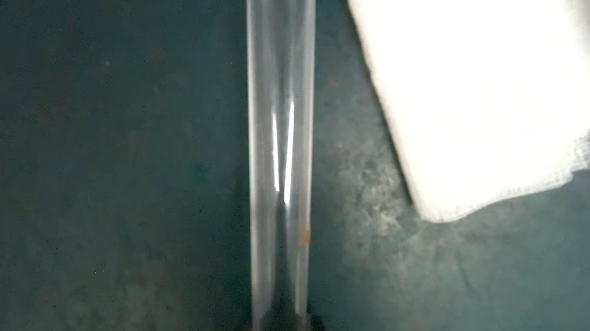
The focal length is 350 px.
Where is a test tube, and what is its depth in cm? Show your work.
Position in the image: (281, 92)
Opposite edges: (249, 149), (311, 149)
Span in pixels = 311 - 249 = 62 px
Physical span ≈ 1.6 cm
Depth = focal length · physical span / span in pixels = 350 · 1.6 / 62 = 9.0 cm
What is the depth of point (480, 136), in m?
0.086
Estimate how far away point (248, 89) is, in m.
0.085
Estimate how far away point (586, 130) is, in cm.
8.6
